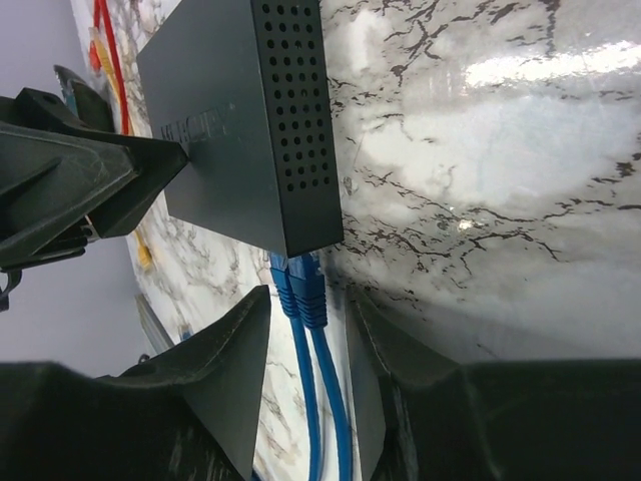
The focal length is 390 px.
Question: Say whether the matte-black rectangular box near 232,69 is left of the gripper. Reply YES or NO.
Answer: YES.

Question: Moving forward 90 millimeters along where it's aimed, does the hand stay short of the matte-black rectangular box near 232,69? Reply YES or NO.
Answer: NO.

